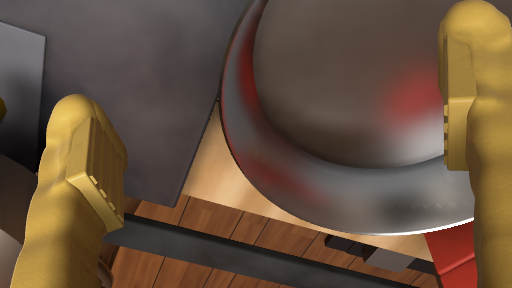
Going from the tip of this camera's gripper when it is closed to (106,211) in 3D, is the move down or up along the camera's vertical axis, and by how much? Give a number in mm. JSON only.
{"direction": "down", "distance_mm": 35}

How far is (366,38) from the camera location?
0.210m

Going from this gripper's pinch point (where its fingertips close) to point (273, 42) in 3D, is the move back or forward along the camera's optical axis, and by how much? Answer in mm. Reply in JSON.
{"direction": "forward", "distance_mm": 77}

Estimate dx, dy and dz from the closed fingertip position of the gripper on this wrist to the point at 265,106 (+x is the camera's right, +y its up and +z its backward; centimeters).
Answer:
(0.2, 0.3, -10.1)

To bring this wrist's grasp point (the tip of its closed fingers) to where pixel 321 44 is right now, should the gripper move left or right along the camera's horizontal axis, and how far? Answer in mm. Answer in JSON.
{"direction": "right", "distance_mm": 29}

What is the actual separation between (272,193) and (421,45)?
104 mm

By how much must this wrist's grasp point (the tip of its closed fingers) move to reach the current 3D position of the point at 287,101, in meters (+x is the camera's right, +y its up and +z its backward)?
(0.014, 0.006, -0.099)

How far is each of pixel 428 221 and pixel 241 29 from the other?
0.498 ft

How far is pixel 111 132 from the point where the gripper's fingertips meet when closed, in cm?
5.1

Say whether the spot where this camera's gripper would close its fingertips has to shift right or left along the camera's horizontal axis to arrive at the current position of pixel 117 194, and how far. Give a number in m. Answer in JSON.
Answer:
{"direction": "left", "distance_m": 0.043}

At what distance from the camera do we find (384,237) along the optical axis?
0.312 meters

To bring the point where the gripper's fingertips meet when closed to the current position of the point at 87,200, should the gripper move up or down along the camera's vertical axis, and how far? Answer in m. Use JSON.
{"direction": "down", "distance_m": 0.032}

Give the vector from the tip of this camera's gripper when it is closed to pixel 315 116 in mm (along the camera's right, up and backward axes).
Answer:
(30, -2, -105)

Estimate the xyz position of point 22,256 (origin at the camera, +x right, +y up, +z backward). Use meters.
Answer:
(-0.049, -0.024, -0.091)

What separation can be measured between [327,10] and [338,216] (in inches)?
4.36

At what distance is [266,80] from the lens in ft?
0.740

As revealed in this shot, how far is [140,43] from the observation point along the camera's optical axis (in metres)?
0.204

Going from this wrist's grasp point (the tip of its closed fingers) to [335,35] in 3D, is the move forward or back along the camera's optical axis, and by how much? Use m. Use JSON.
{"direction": "forward", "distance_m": 0.074}

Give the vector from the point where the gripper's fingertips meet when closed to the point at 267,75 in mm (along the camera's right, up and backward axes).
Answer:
(3, 18, -89)

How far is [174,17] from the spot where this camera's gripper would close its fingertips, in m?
0.083
